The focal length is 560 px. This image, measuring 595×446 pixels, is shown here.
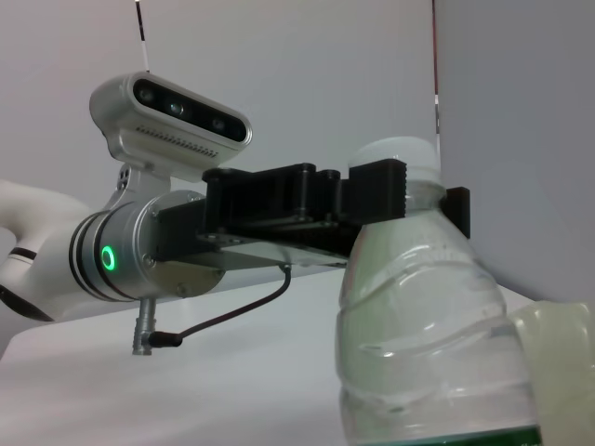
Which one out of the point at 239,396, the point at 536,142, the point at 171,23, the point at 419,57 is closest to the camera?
the point at 239,396

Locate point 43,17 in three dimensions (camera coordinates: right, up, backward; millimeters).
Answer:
(-309, 246, -675)

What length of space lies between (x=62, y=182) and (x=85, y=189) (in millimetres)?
28

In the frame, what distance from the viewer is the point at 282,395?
501 mm

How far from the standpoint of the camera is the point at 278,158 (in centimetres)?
78.5

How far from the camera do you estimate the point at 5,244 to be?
0.720 metres

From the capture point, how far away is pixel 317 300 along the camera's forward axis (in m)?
0.723

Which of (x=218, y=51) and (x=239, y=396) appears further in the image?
(x=218, y=51)

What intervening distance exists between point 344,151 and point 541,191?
0.915 ft

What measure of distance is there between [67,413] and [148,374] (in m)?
0.082

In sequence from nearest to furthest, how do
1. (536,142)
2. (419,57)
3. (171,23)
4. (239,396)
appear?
(239,396)
(536,142)
(171,23)
(419,57)

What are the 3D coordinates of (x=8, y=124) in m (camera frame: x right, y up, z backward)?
(-0.359, 0.122, -0.692)

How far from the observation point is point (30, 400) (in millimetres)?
535

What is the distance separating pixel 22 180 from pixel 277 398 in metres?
0.442

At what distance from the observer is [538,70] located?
23.67 inches

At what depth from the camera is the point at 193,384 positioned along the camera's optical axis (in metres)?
0.537

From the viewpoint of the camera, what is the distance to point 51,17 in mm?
678

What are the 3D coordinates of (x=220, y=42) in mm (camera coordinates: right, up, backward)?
(-107, 236, -732)

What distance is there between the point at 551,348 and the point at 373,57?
1.541 ft

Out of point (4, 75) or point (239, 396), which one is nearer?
point (239, 396)

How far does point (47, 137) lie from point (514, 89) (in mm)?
563

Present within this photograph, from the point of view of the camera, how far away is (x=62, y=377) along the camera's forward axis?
578mm

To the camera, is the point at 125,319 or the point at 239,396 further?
the point at 125,319
